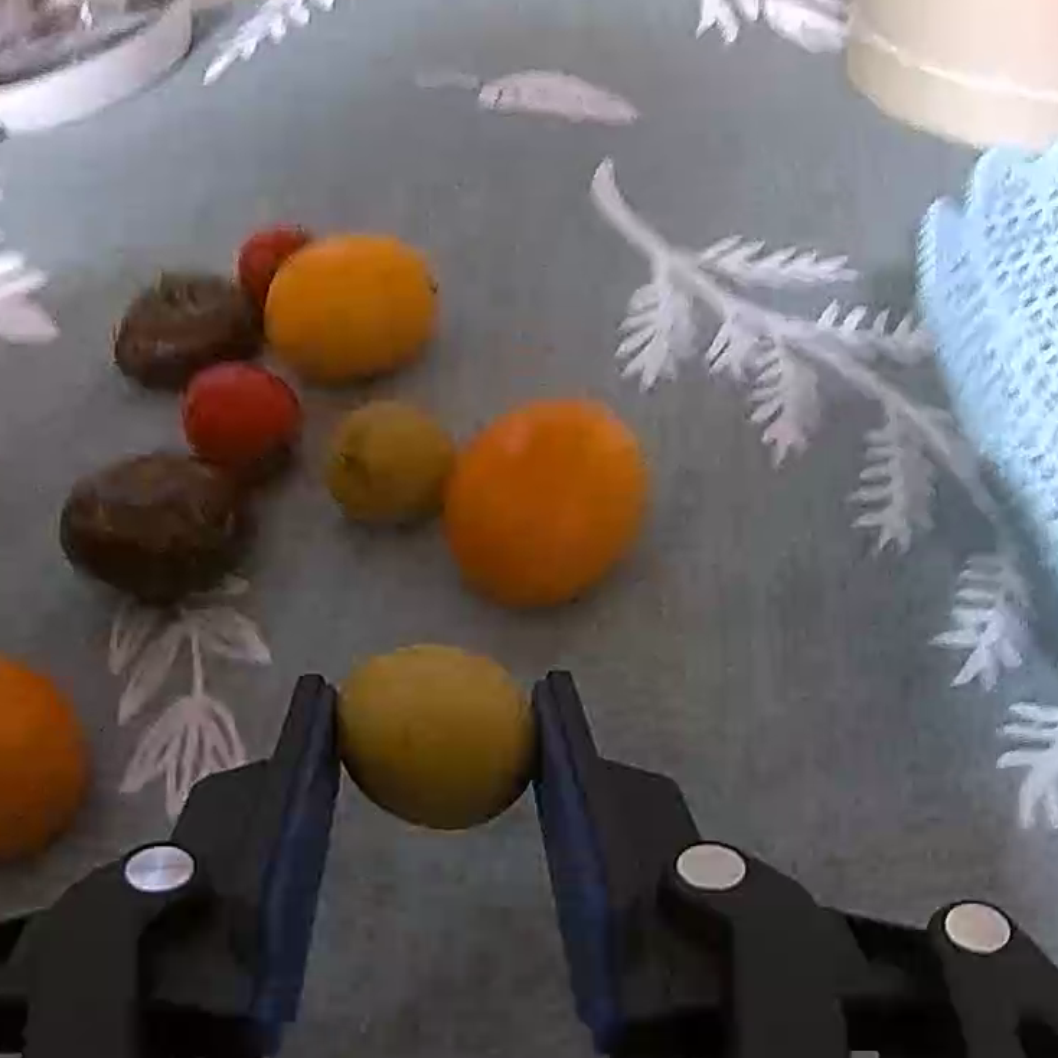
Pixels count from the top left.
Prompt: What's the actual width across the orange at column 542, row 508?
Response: 3.8 centimeters.

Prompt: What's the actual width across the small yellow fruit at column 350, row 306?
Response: 4.4 centimeters.

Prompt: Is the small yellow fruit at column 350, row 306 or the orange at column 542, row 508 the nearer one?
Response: The orange.

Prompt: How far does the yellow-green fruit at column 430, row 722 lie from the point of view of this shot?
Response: 10.8 centimeters.

